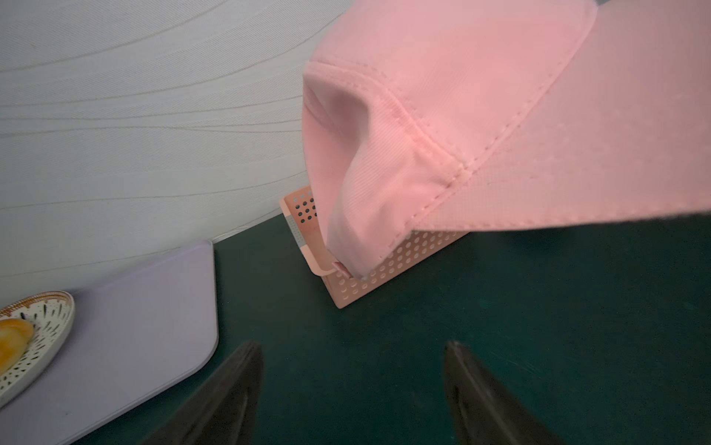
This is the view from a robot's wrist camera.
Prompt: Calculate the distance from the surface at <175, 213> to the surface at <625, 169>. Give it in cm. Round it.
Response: 58 cm.

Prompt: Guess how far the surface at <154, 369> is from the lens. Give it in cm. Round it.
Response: 32 cm.

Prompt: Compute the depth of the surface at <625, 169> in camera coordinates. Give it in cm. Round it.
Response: 6 cm.

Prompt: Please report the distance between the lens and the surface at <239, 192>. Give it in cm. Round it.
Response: 52 cm.

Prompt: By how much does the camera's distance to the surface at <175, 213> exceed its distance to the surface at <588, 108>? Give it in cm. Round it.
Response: 40 cm.

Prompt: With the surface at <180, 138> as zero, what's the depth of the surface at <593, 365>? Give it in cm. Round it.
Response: -18 cm.

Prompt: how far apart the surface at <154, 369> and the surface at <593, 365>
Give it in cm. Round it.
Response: 51 cm.

